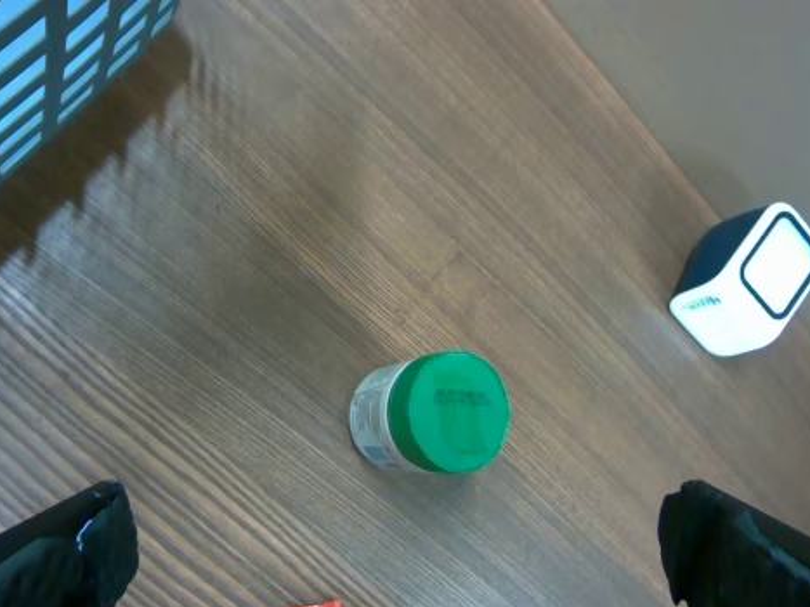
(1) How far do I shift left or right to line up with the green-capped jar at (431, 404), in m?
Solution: right by 0.013
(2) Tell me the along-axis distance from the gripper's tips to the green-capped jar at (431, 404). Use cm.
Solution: 17.4
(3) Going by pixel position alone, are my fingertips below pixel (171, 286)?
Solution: yes
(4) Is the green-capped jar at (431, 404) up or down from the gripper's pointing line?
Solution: down
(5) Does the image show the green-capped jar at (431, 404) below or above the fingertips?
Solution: above
